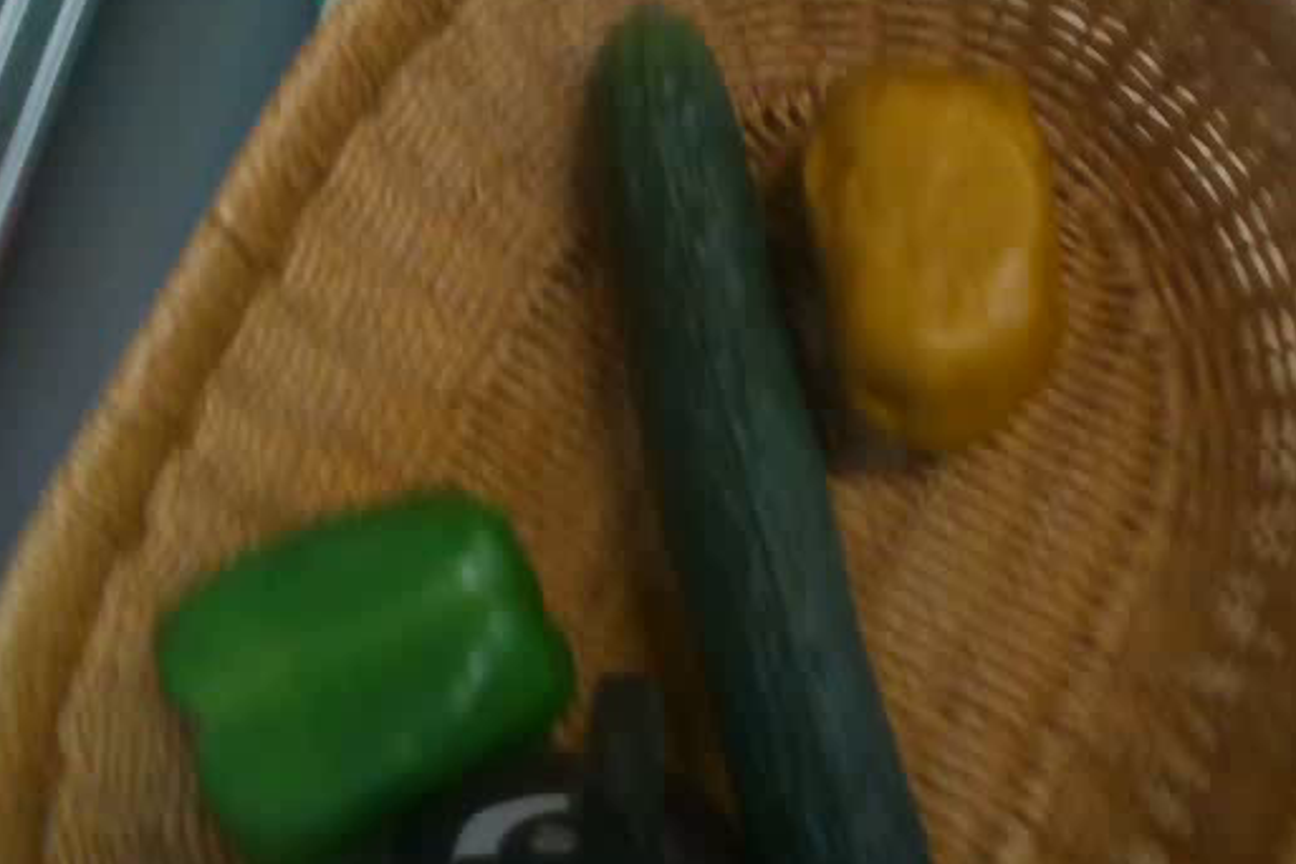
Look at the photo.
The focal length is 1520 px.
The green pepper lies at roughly 307 mm from the camera.
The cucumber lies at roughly 326 mm from the camera.
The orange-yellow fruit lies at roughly 327 mm from the camera.
